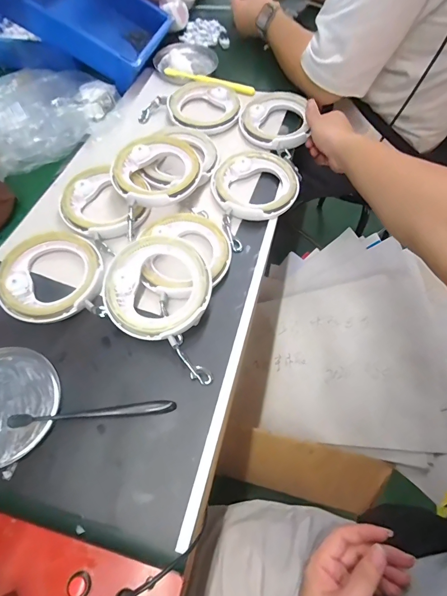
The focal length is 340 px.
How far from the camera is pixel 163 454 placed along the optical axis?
14.88 inches

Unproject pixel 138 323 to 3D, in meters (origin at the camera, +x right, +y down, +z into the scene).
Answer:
(-0.101, 0.030, 0.410)

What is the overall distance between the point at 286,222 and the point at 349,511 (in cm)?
94.3

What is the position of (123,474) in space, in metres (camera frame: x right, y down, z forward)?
(-0.104, 0.184, 0.358)

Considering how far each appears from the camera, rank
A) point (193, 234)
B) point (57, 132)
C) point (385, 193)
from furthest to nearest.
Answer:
point (57, 132), point (193, 234), point (385, 193)

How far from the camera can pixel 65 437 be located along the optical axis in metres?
0.374

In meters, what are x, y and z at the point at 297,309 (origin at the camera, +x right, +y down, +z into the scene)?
(0.193, 0.030, 0.900)

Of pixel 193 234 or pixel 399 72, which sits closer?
pixel 193 234

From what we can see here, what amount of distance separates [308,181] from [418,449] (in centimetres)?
69.8

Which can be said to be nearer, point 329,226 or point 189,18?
point 189,18

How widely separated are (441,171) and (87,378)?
457 millimetres

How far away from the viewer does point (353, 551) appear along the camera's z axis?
1.238 ft

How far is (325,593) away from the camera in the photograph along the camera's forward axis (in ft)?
1.117

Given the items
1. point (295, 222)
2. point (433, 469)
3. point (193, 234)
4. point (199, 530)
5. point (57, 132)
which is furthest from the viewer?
point (295, 222)

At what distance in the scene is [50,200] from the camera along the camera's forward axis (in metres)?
0.544

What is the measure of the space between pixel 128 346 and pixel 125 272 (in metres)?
0.092

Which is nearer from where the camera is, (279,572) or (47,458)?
(47,458)

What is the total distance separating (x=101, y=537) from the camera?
32.9 centimetres

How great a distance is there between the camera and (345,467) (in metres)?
0.772

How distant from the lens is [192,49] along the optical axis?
71.5 cm

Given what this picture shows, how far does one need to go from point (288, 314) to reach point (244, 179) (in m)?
0.447

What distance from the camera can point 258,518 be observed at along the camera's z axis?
0.527m

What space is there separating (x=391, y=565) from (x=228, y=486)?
60.4cm
